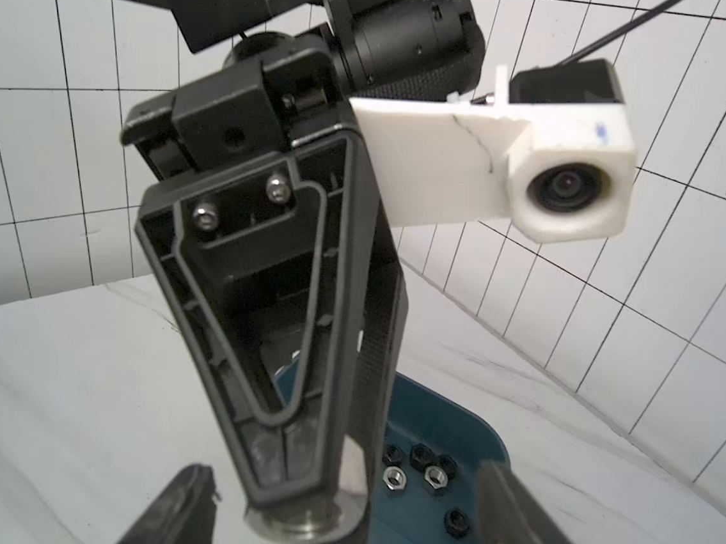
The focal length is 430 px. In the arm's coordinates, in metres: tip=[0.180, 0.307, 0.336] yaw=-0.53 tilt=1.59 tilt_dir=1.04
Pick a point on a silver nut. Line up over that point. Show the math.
Silver nut: at (435, 477)
Where the gripper would land: (347, 487)
Gap right in the picture ≈ 0.148 m
Gap up in the picture ≈ 0.257 m
Picture right, in the arm's axes = (cos(yaw), sin(yaw)) = (cos(-0.53), sin(-0.53)) = (0.863, -0.506)
Picture up, in the arm's axes = (-sin(yaw), cos(yaw)) = (0.506, 0.863)
Move = gap right × picture right + gap up × picture up = 0.148 × (0.863, -0.506) + 0.257 × (0.506, 0.863) = (0.258, 0.147) m
Target = tip + move = (0.180, 0.307) + (0.258, 0.147) = (0.438, 0.454) m
Distance to move = √(0.258² + 0.147²) = 0.297 m
Lined up before moving (within 0.02 m)? 0.297 ≥ 0.02, so no
